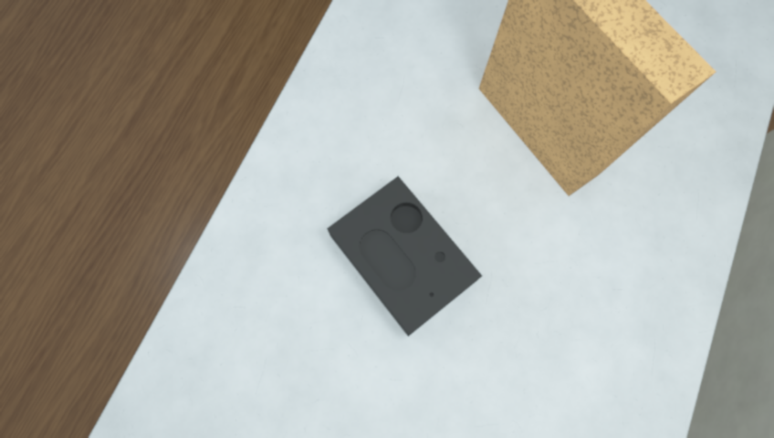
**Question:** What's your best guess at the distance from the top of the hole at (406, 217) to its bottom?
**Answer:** 0.015 m

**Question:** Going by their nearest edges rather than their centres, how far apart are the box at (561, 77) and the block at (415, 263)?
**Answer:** 0.153 m

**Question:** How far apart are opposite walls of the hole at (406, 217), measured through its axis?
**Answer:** 0.036 m

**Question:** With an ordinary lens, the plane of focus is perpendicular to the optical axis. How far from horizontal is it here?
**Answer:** 16 deg

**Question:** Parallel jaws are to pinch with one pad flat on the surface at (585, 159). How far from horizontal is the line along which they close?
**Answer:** 0 deg

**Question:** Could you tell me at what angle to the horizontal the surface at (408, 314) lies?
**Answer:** 0 deg

